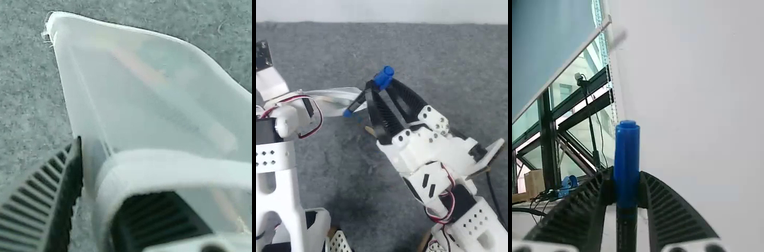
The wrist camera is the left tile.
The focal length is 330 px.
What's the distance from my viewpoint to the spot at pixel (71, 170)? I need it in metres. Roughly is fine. Somewhere near 0.11 metres.
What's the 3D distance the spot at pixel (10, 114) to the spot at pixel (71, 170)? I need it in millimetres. 154 millimetres
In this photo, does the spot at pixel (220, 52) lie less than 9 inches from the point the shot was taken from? no
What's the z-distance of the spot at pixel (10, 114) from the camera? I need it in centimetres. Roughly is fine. Roughly 25 centimetres.
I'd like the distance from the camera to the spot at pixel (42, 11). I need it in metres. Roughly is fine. It's roughly 0.26 metres from the lens.
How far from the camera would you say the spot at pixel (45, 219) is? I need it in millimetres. Roughly 90 millimetres from the viewpoint.
